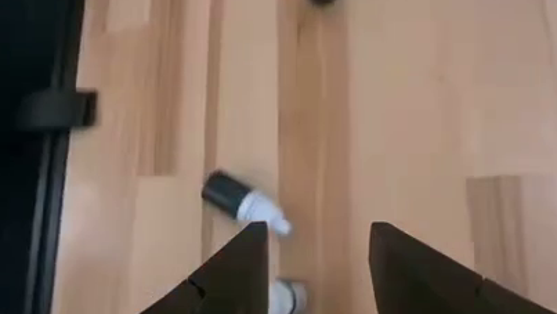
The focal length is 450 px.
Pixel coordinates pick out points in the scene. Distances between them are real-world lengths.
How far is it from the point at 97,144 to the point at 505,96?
0.231 metres

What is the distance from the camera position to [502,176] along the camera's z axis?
200mm

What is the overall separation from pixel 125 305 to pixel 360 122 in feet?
0.531

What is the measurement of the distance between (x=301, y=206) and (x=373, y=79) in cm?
7.5

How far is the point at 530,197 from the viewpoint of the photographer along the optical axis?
19.5 cm

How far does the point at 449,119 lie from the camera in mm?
214

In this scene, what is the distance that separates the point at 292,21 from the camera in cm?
25.5

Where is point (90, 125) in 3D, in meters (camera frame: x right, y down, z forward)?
(-0.120, -0.020, 0.285)

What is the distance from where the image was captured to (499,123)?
0.206 m

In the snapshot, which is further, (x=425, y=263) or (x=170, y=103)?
(x=170, y=103)

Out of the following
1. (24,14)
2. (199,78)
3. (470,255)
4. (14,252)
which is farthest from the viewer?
(24,14)

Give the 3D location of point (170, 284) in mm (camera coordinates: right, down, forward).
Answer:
(-58, 68, 241)

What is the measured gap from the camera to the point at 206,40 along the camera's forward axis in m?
0.272

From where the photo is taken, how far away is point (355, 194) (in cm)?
22.0

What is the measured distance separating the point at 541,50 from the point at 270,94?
0.134 metres

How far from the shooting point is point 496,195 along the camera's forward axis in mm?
199

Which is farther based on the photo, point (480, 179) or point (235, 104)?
point (235, 104)

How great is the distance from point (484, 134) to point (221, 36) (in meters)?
0.155

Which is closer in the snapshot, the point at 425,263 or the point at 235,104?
the point at 425,263

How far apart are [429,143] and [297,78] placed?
0.078 meters

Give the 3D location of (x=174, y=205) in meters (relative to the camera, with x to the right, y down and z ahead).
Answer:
(-0.058, 0.027, 0.252)

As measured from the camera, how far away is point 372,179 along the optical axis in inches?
8.62

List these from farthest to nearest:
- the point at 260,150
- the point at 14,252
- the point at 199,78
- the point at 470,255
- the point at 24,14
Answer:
the point at 24,14, the point at 14,252, the point at 199,78, the point at 260,150, the point at 470,255
